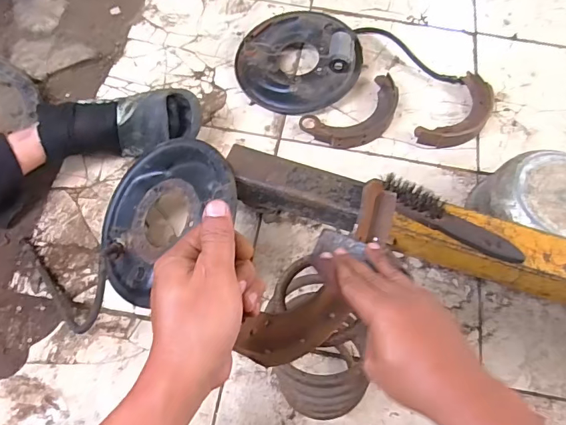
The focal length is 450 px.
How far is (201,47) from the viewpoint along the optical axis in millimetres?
1015

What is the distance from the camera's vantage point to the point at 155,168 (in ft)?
2.53

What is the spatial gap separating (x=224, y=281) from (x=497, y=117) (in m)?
0.86

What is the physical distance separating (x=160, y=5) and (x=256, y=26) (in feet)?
0.82

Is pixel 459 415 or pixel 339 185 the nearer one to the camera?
pixel 459 415

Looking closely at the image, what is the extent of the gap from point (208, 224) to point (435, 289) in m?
0.58

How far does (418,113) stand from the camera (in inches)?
37.48

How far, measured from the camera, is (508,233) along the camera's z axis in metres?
0.64

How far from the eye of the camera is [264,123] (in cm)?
92.4

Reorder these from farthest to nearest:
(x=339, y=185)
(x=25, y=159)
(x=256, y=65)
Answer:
(x=256, y=65), (x=25, y=159), (x=339, y=185)

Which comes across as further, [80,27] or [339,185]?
[80,27]

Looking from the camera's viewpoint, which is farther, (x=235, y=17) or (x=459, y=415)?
(x=235, y=17)

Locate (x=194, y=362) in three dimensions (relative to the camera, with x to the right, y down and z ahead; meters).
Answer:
(-0.054, 0.091, 0.271)

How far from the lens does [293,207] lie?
695 mm

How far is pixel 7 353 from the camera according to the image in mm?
710

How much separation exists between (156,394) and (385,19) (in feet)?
3.41

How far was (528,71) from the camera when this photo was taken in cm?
100.3

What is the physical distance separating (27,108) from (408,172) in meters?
0.77

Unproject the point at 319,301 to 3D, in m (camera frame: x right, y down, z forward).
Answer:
(0.035, 0.085, 0.423)

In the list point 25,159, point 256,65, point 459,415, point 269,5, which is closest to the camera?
point 459,415

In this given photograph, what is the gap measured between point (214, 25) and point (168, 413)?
0.96 metres

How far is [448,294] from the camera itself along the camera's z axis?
0.77m

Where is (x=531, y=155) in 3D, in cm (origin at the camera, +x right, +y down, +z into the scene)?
(42.4, -9.7, 75.6)
